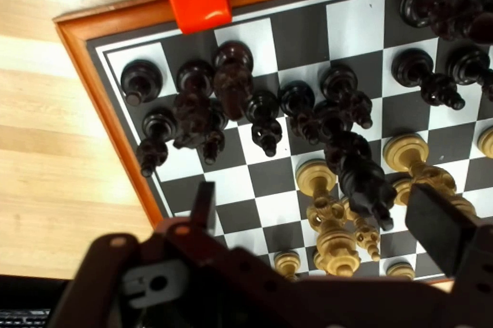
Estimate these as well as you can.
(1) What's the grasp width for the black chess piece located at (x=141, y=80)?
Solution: Probably around 3.0 cm.
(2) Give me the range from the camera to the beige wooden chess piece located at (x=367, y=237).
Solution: Depth: 29.7 cm.
